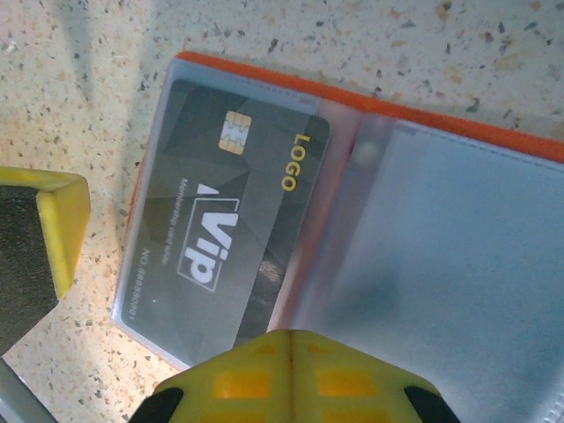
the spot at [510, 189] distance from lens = 8.3 centimeters
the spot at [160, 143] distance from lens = 12.5 centimeters
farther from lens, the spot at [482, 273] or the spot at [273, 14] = the spot at [273, 14]
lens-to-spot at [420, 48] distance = 9.1 centimeters
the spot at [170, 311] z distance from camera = 12.7 centimeters
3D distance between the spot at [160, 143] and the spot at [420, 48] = 8.7 centimeters
